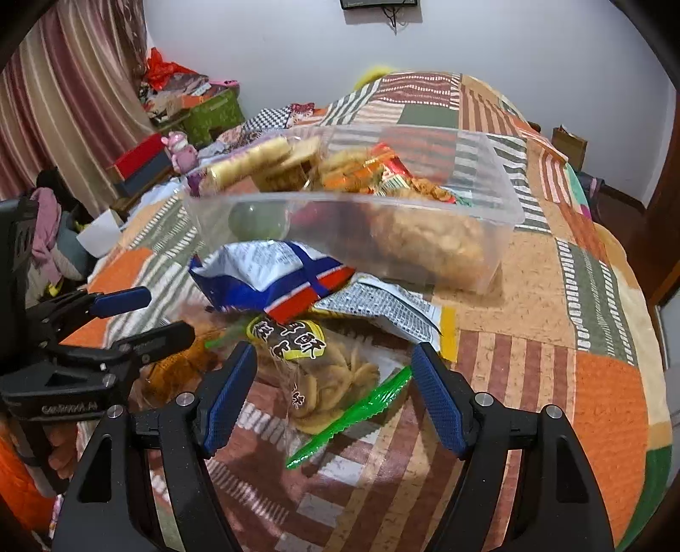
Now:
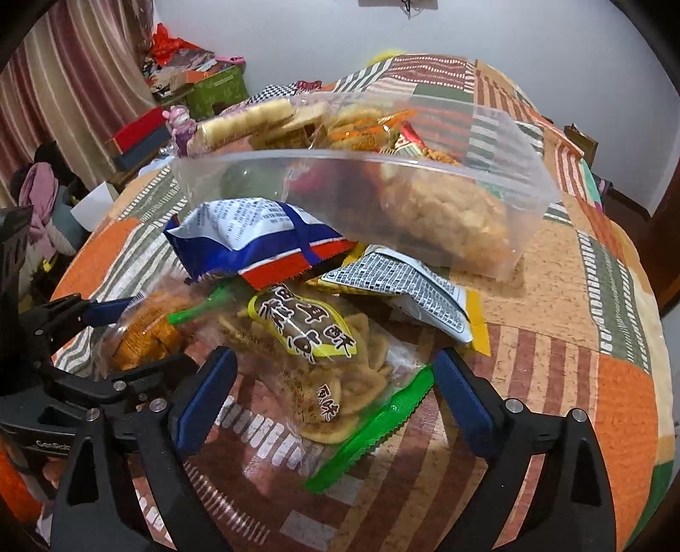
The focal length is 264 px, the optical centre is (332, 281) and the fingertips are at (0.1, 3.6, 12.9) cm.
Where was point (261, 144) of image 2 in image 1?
[262, 180]
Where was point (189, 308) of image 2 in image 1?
[215, 334]
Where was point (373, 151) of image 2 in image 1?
[360, 193]
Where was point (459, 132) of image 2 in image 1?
[445, 152]
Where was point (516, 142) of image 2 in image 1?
[492, 167]
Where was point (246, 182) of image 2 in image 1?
[252, 217]
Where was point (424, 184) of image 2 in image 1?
[406, 216]
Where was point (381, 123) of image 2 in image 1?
[366, 166]
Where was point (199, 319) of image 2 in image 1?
[226, 344]
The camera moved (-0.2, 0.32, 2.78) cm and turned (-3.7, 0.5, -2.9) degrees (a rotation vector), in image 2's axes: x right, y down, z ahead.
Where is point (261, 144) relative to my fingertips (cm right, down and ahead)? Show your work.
In image 1: (262, 180)
Lens distortion: too large to triangulate
Depth by eye ≈ 20.4 cm
Right of the camera ≈ -6.3 cm
Down from the camera ≈ -12.2 cm
Offset = (right, down, depth) - fingertips = (-6.3, -12.2, 20.4) - (0.1, 3.6, 12.9) = (-6.4, -15.8, 7.5) cm
Between the fingers? no
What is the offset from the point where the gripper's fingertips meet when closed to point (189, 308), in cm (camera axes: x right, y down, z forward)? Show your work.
In image 1: (215, 334)
Lens distortion: too large to triangulate
Depth by eye ≈ 13.4 cm
Right of the camera ≈ -8.2 cm
Down from the camera ≈ 1.6 cm
Offset = (right, down, depth) - fingertips = (-8.2, 1.6, 13.4) - (0.1, 3.6, 12.9) = (-8.3, -2.0, 0.5) cm
Between the fingers? no
